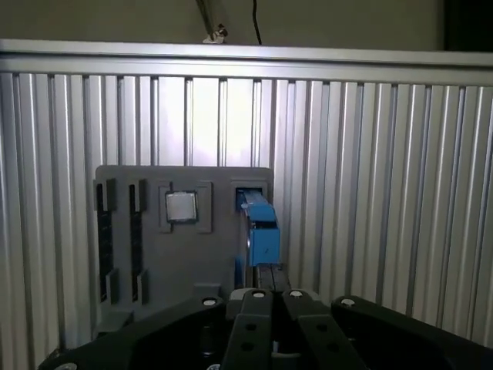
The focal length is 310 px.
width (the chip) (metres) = 0.033
